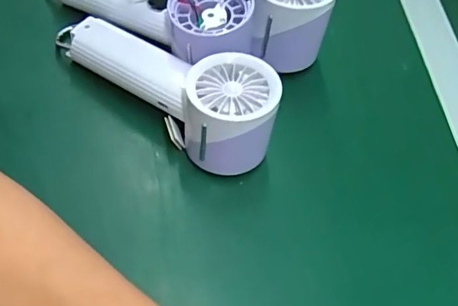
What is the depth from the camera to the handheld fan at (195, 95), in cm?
35.3
